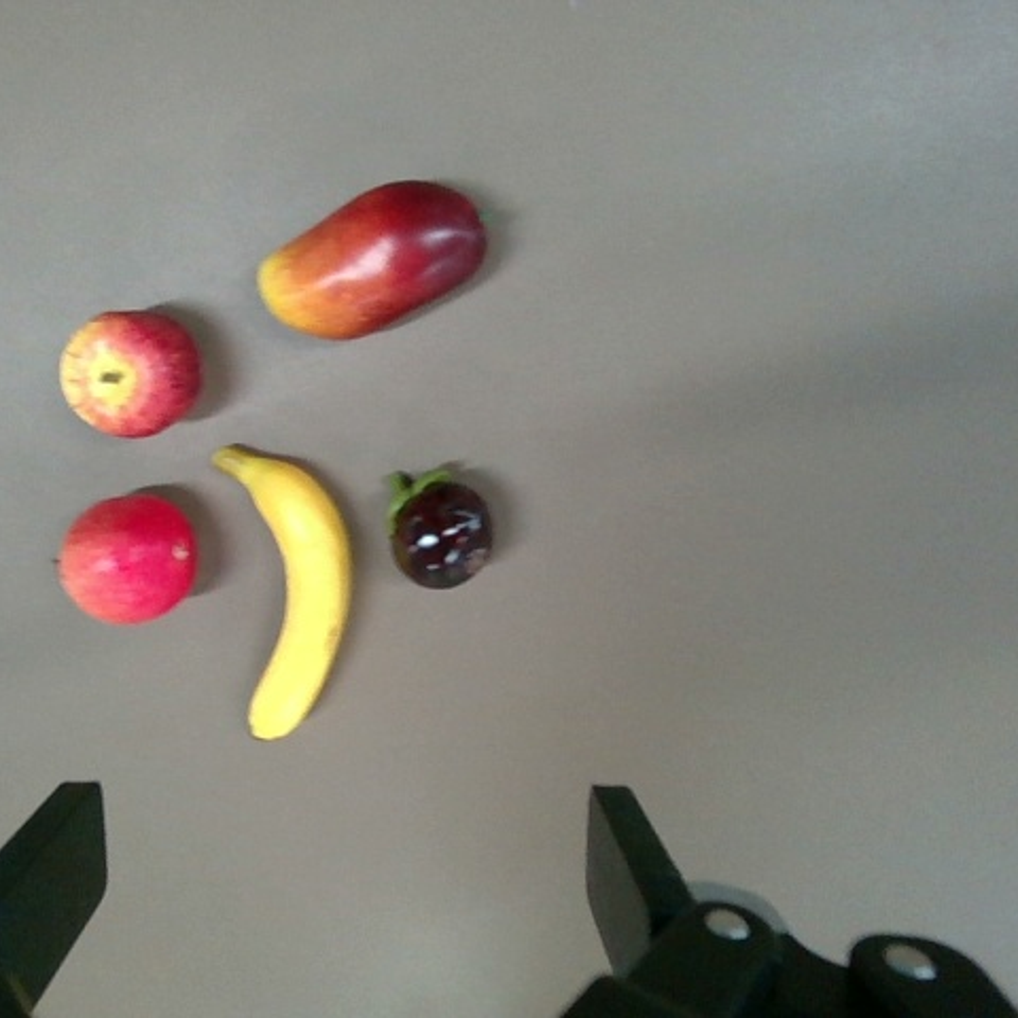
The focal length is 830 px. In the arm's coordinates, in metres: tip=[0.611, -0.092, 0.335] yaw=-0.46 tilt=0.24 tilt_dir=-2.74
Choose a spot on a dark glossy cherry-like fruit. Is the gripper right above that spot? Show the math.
Dark glossy cherry-like fruit: pixel (440, 518)
Going straight down, the gripper lands at: (463, 482)
Offset right in the image ≈ -0.012 m
Offset up in the image ≈ -0.016 m
Image right, in the arm's axes = (cos(yaw), sin(yaw)) = (cos(-0.46), sin(-0.46)) = (0.896, -0.444)
Image up, in the arm's axes = (-sin(yaw), cos(yaw)) = (0.444, 0.896)
Move = offset right · image right + offset up · image up = -0.012 · (0.896, -0.444) + (-0.016) · (0.444, 0.896) = (-0.018, -0.009) m
Goal = tip + move = (0.611, -0.092) + (-0.018, -0.009) = (0.593, -0.101) m
Length of the move = √((-0.018)² + (-0.009)²) = 0.02012 m
Lined up (within 0.02 m)? 0.02012 ≥ 0.02, so no
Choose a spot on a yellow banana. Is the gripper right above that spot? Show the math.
Yellow banana: pixel (297, 510)
Going straight down, the gripper lands at: (463, 482)
Offset right in the image ≈ -0.096 m
Offset up in the image ≈ -0.016 m
Image right, in the arm's axes = (cos(yaw), sin(yaw)) = (cos(-0.46), sin(-0.46)) = (0.896, -0.444)
Image up, in the arm's axes = (-sin(yaw), cos(yaw)) = (0.444, 0.896)
Move = offset right · image right + offset up · image up = -0.096 · (0.896, -0.444) + (-0.016) · (0.444, 0.896) = (-0.093, 0.028) m
Goal = tip + move = (0.611, -0.092) + (-0.093, 0.028) = (0.518, -0.064) m
Length of the move = √((-0.093)² + 0.028²) = 0.097 m
Lined up (within 0.02 m)? 0.097 ≥ 0.02, so no
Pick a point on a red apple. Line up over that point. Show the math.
Red apple: pixel (128, 552)
Going straight down, the gripper lands at: (463, 482)
Offset right in the image ≈ -0.187 m
Offset up in the image ≈ -0.035 m
Image right, in the arm's axes = (cos(yaw), sin(yaw)) = (cos(-0.46), sin(-0.46)) = (0.896, -0.444)
Image up, in the arm's axes = (-sin(yaw), cos(yaw)) = (0.444, 0.896)
Move = offset right · image right + offset up · image up = -0.187 · (0.896, -0.444) + (-0.035) · (0.444, 0.896) = (-0.183, 0.052) m
Goal = tip + move = (0.611, -0.092) + (-0.183, 0.052) = (0.428, -0.040) m
Length of the move = √((-0.183)² + 0.052²) = 0.190 m
Lined up to begin with (within 0.02 m)? 0.190 ≥ 0.02, so no
